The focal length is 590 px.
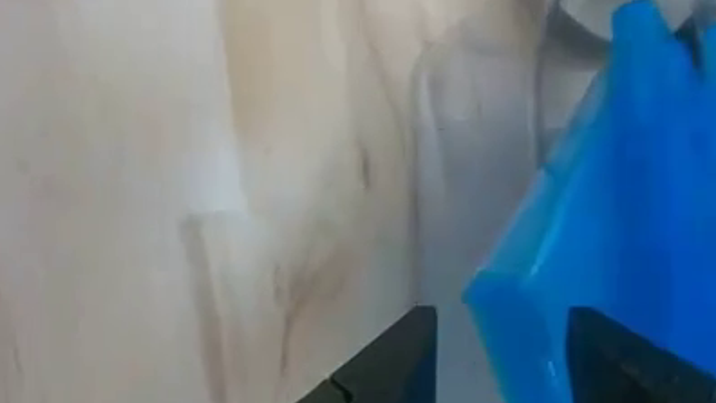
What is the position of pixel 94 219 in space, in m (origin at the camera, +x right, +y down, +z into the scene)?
(-0.077, 0.006, 0.187)

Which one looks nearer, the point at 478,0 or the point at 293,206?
the point at 293,206

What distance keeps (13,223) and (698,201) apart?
7.52 inches

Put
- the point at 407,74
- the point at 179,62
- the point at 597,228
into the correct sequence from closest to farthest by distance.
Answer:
1. the point at 597,228
2. the point at 179,62
3. the point at 407,74

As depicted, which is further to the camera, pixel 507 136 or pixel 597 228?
pixel 507 136

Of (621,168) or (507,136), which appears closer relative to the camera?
(621,168)

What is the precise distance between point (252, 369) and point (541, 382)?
110mm

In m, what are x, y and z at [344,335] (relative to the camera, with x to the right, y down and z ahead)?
(-0.004, 0.048, 0.209)

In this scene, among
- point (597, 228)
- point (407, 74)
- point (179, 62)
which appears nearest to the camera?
point (597, 228)

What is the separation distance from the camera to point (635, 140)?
5.91 inches

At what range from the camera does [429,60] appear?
240 mm

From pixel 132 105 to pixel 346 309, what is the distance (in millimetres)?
96

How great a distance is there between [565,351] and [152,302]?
0.128 metres

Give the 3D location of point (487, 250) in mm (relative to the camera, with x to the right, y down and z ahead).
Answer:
(54, 20, 237)

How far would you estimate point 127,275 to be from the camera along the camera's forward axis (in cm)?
18.7

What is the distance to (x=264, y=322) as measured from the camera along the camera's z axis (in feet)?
0.656

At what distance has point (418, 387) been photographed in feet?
0.253

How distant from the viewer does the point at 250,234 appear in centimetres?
20.3

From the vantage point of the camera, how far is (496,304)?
113mm

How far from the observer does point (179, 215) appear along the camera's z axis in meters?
0.195

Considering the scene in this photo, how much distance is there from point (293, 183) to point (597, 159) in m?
0.107

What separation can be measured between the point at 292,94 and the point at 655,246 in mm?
133

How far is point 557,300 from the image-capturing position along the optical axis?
0.382ft
